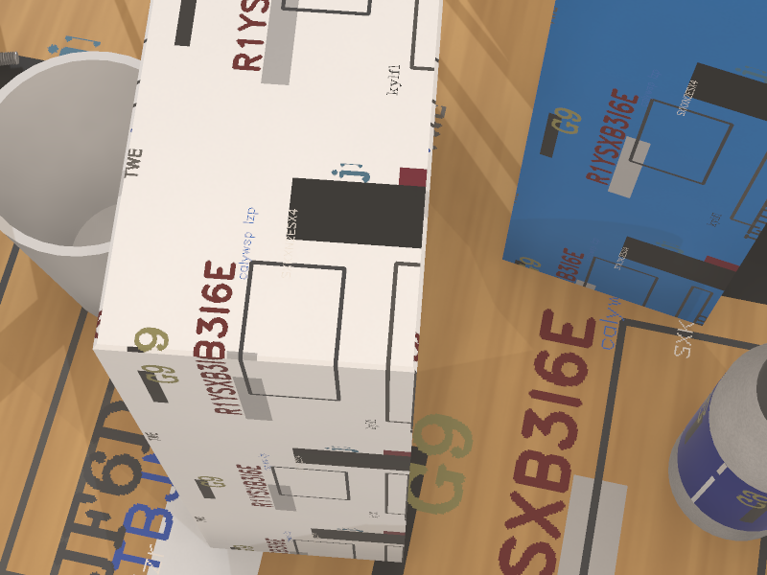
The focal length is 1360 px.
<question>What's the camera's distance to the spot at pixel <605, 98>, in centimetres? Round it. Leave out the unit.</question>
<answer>36</answer>
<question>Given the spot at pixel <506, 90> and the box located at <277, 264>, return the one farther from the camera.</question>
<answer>spot at pixel <506, 90></answer>
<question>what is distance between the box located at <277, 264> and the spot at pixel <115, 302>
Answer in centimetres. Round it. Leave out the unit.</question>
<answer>3</answer>
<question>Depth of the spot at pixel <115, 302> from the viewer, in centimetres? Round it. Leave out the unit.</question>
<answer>26</answer>
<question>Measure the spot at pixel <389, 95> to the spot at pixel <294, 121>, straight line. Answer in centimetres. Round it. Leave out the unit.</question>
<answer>2</answer>
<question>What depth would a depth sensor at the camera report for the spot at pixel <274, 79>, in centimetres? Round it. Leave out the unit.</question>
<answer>28</answer>
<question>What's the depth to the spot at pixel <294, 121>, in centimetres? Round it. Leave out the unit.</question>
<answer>27</answer>
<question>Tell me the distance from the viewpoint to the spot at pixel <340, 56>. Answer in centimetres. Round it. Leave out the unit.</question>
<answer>28</answer>
